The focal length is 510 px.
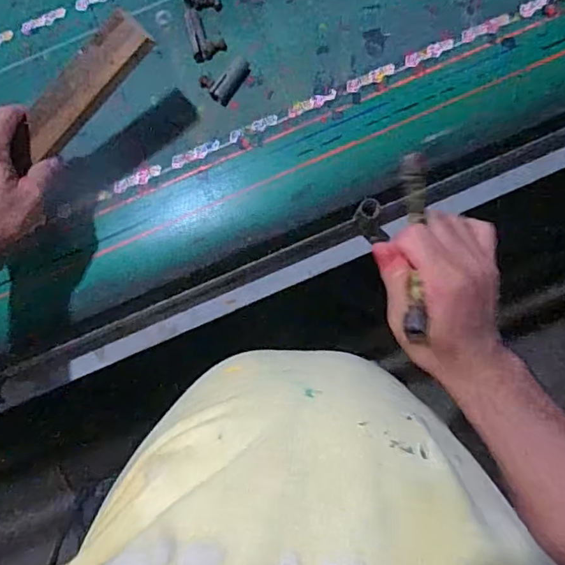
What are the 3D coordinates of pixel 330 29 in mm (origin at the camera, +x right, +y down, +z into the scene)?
(59, -313, 617)

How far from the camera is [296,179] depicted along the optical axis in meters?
0.600

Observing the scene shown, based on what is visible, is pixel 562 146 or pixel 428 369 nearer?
pixel 428 369

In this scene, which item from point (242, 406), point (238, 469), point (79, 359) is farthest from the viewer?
point (79, 359)

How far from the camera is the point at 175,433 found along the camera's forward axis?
0.345 metres

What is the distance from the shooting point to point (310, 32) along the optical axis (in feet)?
2.023

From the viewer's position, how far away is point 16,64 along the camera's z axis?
2.056 feet

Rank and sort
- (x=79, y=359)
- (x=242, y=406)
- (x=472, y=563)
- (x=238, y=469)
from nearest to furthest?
(x=472, y=563) → (x=238, y=469) → (x=242, y=406) → (x=79, y=359)

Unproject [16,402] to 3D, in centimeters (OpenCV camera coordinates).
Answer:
(-30.6, 13.7, 57.1)

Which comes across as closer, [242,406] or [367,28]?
[242,406]

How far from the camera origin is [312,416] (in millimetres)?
334

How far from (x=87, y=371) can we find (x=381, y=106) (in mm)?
473

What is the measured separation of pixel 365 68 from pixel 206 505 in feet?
1.738

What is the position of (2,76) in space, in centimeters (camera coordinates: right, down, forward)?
(-36.3, -26.6, 62.4)

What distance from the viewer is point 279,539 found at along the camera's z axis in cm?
25.6

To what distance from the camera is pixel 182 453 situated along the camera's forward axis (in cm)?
31.9

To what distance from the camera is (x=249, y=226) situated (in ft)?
1.990

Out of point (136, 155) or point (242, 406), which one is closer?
point (242, 406)

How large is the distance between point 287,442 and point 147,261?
356 millimetres

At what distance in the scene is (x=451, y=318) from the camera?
1.284 ft

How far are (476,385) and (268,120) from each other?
0.383 m

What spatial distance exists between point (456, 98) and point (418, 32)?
0.328ft

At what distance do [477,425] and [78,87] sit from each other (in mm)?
473
